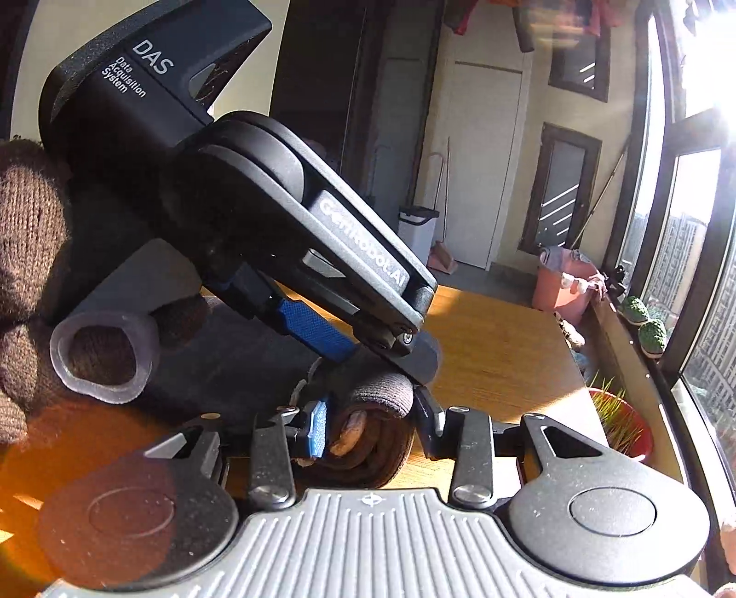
In this picture, how far from the camera is the spot at pixel (450,525) (m)?
0.05
Estimate depth: the spot at pixel (534,574). Use m.
0.04
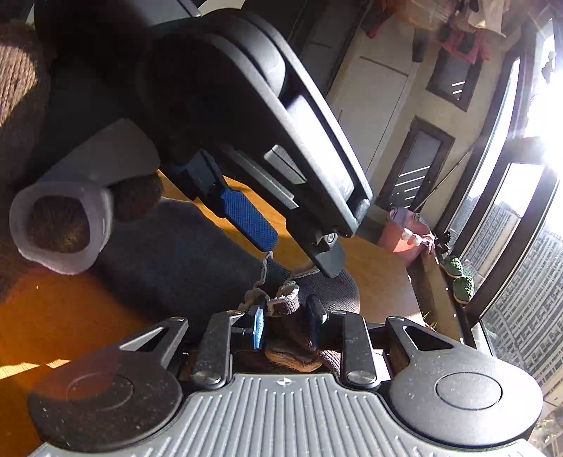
In this picture, how far from the camera is the spot at pixel (110,402) (m)?
0.04
Estimate depth: the spot at pixel (69,314). Use m.
0.13
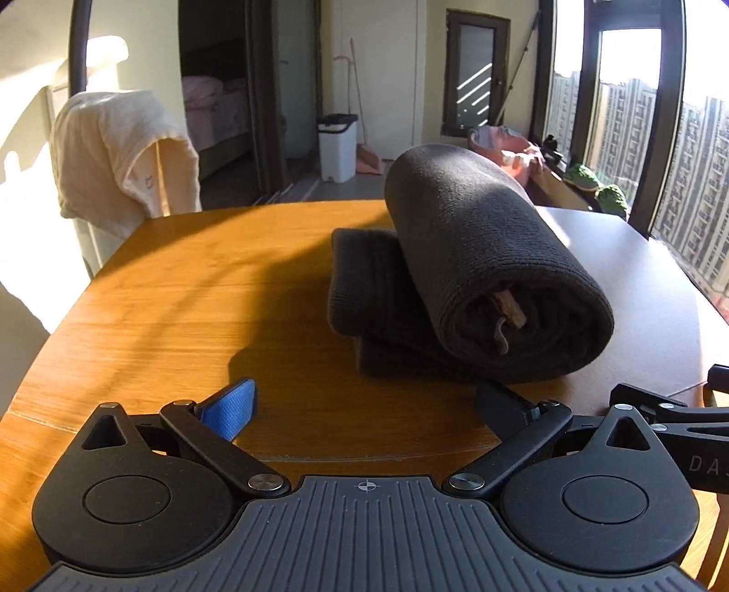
In this picture, how far from the camera is the spot at pixel (287,31) (m)?
1.61
Estimate depth: the spot at pixel (337,163). Use m.
1.89
